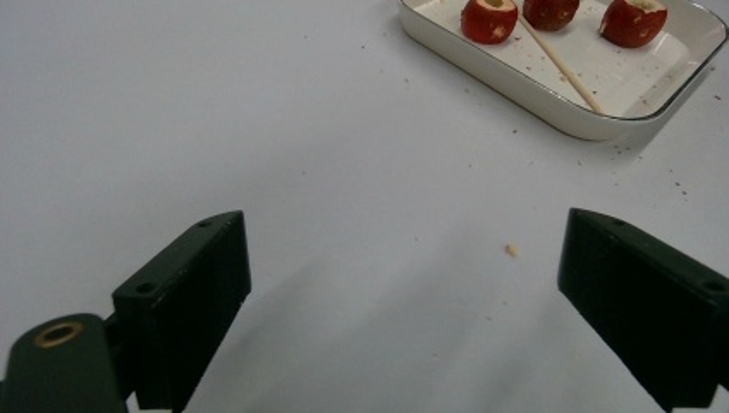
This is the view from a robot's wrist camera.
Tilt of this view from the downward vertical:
35 degrees
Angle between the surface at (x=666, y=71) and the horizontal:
1 degree
